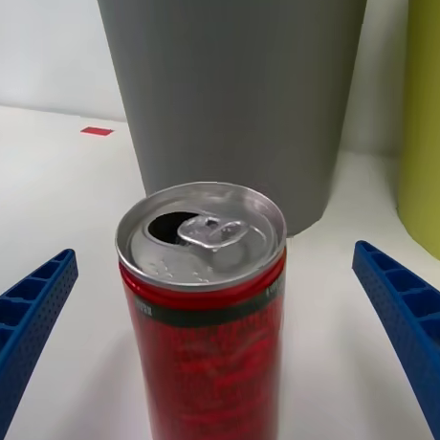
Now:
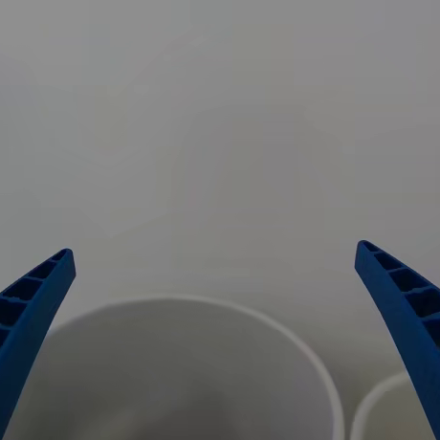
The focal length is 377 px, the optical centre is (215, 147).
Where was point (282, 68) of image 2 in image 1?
out of view
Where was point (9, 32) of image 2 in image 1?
out of view
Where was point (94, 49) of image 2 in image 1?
out of view
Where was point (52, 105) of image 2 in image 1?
out of view
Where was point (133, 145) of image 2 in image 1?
out of view
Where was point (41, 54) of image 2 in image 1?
out of view
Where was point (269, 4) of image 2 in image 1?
out of view
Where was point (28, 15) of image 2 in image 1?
out of view
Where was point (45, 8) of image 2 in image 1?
out of view
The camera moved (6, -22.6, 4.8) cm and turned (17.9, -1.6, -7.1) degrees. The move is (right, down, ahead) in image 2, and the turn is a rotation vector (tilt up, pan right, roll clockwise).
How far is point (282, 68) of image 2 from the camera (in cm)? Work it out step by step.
Match in image 1: out of view, so can't triangulate
Estimated depth ≈ 40.6 cm
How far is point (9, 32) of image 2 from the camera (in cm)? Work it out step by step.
Match in image 1: out of view, so can't triangulate
Estimated depth ≈ 46.5 cm
